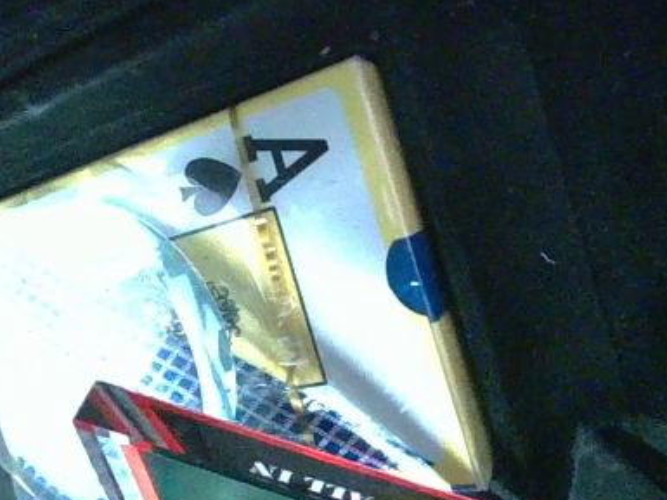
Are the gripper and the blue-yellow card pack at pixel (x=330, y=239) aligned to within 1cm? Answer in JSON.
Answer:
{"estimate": false}
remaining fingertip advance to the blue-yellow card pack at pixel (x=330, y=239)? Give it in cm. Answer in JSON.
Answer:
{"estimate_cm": 1.9}
